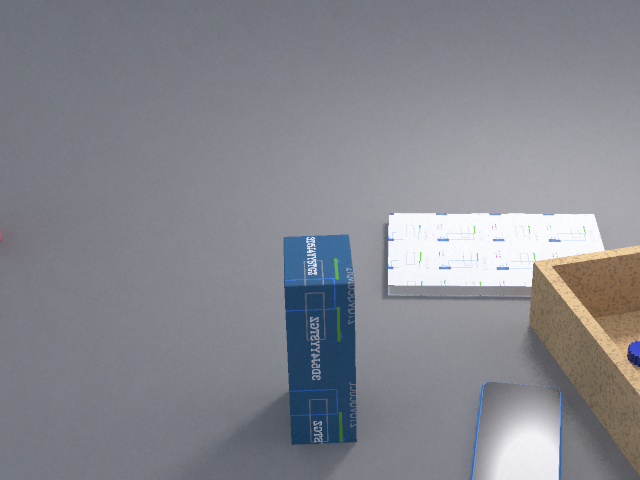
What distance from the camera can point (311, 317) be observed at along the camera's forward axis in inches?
41.11

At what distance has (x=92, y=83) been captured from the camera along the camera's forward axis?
1890 mm

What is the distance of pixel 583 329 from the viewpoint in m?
1.138

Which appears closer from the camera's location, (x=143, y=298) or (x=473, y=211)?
(x=143, y=298)

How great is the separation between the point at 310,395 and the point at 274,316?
0.742 feet

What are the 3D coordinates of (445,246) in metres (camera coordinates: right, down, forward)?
(0.143, 0.007, 1.393)

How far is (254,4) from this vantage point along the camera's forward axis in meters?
2.202

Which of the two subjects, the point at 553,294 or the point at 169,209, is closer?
the point at 553,294

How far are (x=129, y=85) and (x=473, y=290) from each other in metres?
0.779

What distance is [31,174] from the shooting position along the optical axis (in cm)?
161.5

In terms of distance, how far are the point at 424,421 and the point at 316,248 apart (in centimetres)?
19.7

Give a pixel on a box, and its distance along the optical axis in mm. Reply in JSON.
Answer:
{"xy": [320, 338], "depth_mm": 1055}

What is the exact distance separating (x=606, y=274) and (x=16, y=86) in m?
1.029

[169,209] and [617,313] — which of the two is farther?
[169,209]

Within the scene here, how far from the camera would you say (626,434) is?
1.077m

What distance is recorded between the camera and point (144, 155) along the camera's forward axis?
1658 millimetres

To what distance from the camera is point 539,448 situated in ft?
3.561

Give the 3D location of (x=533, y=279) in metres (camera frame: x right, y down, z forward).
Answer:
(0.217, 0.040, 1.245)
